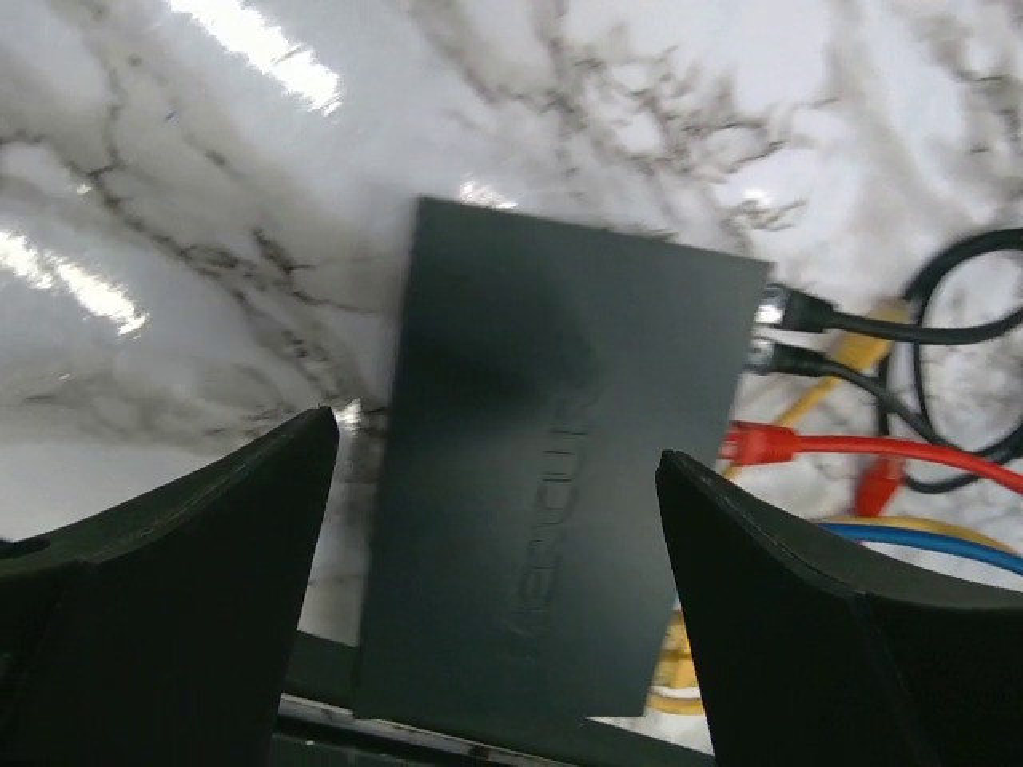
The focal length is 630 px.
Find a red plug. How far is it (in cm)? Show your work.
Pixel: (752, 443)
Endpoints: (760, 424), (760, 464)
Size in pixels = 464 − 424 = 40 px
Physical size ≈ 1.3 cm
Distance from the camera = focal length × physical size ÷ size in pixels = 630 × 1.3 ÷ 40 = 20.5 cm
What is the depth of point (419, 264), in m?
0.155
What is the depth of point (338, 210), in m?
0.166
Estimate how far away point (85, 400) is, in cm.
15.8
